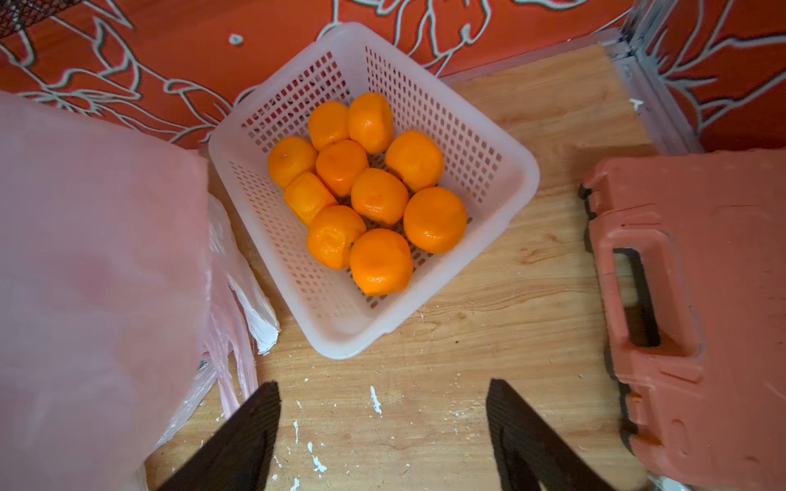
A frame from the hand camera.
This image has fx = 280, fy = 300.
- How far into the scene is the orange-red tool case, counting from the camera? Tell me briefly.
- Somewhere near 23.6 centimetres.
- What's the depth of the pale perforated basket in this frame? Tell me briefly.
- Approximately 28.6 centimetres.
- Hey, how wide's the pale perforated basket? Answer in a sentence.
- My estimate is 27.3 centimetres.
